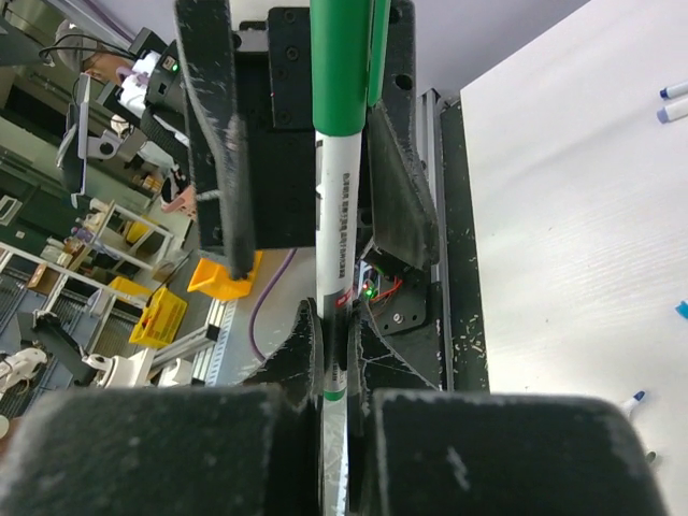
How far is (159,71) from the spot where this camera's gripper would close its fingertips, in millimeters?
181

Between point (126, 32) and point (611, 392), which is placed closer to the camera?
point (611, 392)

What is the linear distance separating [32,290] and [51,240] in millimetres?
1343

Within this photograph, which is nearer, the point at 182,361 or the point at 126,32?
the point at 126,32

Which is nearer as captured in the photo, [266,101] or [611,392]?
[266,101]

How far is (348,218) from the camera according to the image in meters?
0.101

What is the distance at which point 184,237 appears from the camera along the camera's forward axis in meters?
4.584

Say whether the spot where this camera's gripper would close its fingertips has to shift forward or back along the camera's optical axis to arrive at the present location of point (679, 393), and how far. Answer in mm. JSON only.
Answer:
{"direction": "forward", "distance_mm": 117}

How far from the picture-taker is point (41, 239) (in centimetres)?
410.4

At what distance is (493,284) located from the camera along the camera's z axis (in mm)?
409

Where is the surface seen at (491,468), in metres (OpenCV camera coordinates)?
(0.011, 0.016, 0.031)

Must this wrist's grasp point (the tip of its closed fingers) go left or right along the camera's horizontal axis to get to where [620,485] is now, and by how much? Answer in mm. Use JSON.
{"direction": "right", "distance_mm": 22}

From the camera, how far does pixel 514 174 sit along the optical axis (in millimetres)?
458

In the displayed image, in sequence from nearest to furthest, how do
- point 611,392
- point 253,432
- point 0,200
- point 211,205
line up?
point 253,432
point 211,205
point 611,392
point 0,200

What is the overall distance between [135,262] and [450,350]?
450.5cm

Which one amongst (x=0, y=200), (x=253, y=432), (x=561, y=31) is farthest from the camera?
(x=0, y=200)

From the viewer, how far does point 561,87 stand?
466mm

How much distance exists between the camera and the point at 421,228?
11.7cm

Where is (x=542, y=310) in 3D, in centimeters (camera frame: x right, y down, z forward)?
(17.2, 4.4, 36.1)

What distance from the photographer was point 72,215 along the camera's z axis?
432.3 cm

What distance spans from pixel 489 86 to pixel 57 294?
3508 millimetres

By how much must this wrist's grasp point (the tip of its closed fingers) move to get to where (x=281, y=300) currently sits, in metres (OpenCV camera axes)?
(-0.103, 0.052, 0.551)

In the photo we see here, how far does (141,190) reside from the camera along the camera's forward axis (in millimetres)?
4909

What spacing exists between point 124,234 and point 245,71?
193.16 inches

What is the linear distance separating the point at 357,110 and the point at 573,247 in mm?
346

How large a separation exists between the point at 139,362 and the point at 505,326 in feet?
2.790

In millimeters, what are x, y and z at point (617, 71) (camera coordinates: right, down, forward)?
(277, -190, 420)
